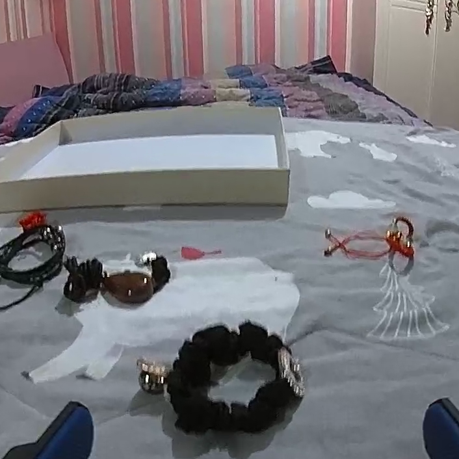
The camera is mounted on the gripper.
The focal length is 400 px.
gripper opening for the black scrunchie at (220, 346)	0.06 m.
